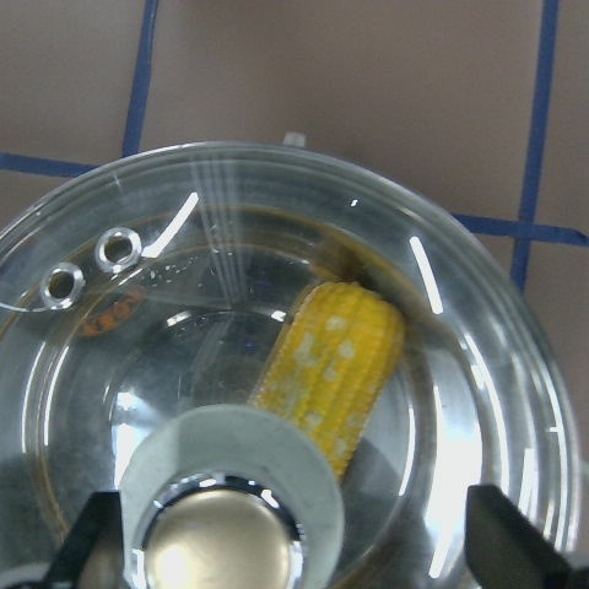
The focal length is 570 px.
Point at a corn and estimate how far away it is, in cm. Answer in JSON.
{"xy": [334, 358], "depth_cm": 24.4}
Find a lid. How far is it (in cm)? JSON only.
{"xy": [135, 301], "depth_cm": 28.1}
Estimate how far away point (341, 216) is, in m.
0.224
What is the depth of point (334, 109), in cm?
34.0
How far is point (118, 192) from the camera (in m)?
0.217
